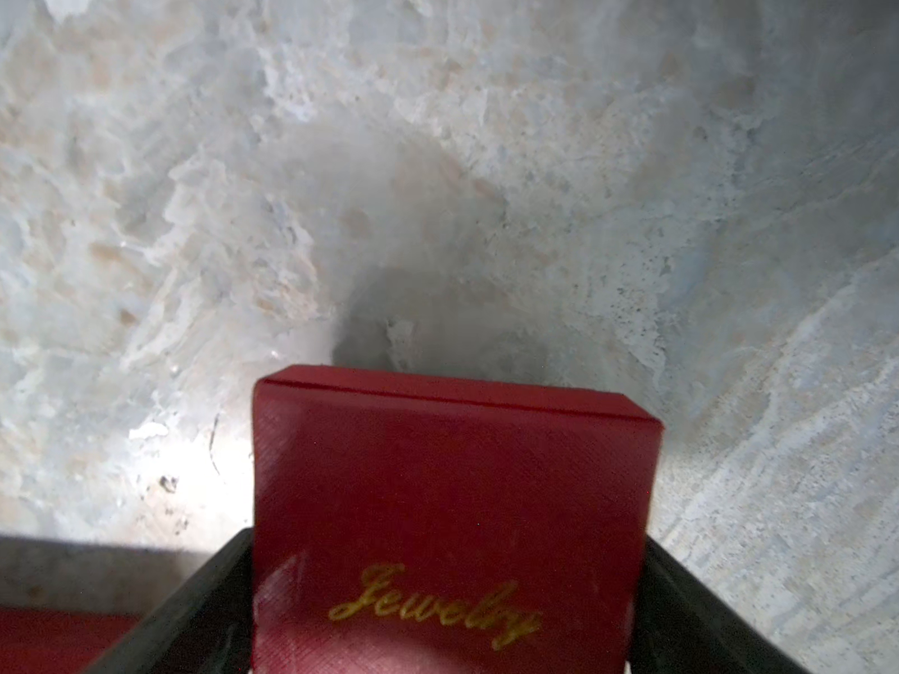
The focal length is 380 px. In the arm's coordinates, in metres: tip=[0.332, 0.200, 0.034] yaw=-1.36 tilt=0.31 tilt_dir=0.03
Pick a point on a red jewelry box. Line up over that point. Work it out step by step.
Red jewelry box: at (455, 496)
Where the gripper would land: (434, 549)
Offset right in the picture ≈ 0.003 m
Offset up in the picture ≈ 0.023 m
Picture right, in the arm's axes = (cos(yaw), sin(yaw)) = (cos(-1.36), sin(-1.36)) = (0.209, -0.978)
Picture up, in the arm's axes = (-sin(yaw), cos(yaw)) = (0.978, 0.209)
Move = offset right × picture right + offset up × picture up = 0.003 × (0.209, -0.978) + 0.023 × (0.978, 0.209) = (0.023, 0.002) m
New position = tip + move = (0.332, 0.200) + (0.023, 0.002) = (0.355, 0.202) m
Distance to move = √(0.023² + 0.002²) = 0.023 m
Already lined up (within 0.02 m)? 0.023 ≥ 0.02, so no
